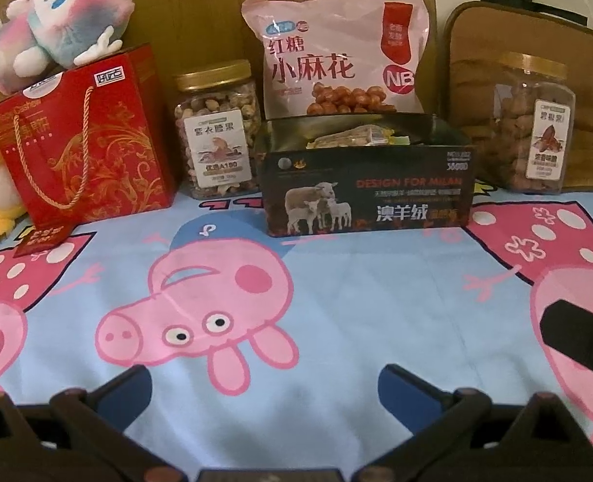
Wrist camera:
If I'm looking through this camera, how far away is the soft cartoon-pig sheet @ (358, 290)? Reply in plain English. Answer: Along the camera's viewing axis, the soft cartoon-pig sheet @ (358, 290) is 27.2 cm out.
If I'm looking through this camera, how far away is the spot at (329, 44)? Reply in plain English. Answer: Along the camera's viewing axis, the spot at (329, 44) is 38.2 cm out.
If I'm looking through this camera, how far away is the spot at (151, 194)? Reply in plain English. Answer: Along the camera's viewing axis, the spot at (151, 194) is 40.6 cm out.
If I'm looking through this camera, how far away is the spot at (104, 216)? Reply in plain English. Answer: Along the camera's viewing axis, the spot at (104, 216) is 41.1 cm out.
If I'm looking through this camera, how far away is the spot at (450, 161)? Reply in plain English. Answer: Along the camera's viewing axis, the spot at (450, 161) is 29.6 cm out.
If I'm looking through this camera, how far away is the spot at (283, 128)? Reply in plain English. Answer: Along the camera's viewing axis, the spot at (283, 128) is 40.1 cm out.
